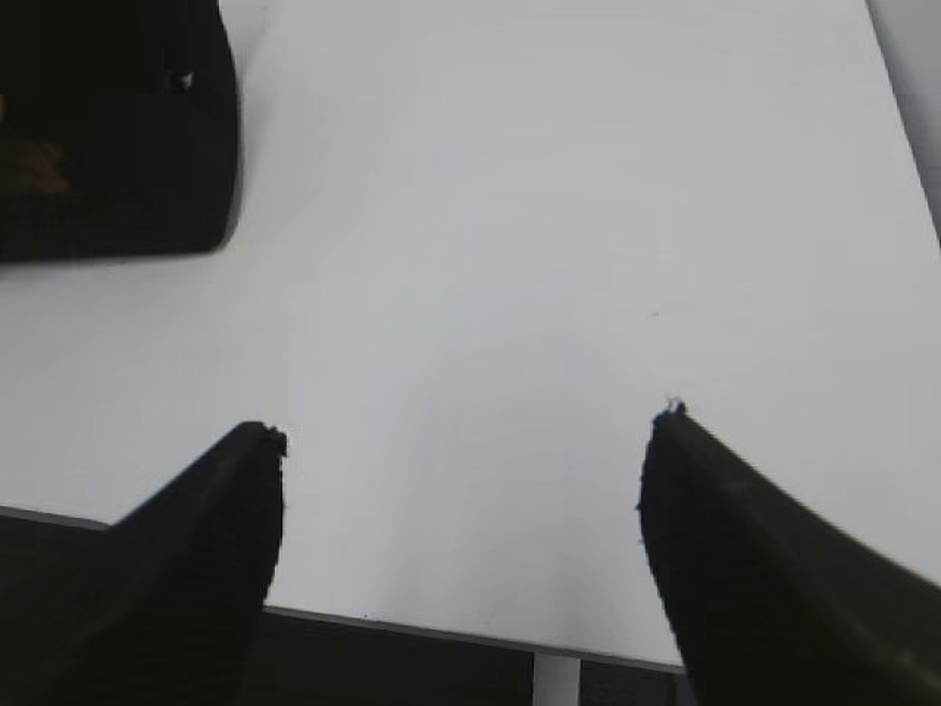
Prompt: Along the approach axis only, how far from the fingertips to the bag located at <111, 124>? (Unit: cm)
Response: 23.9 centimeters

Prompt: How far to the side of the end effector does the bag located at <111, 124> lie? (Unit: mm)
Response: left by 155 millimeters

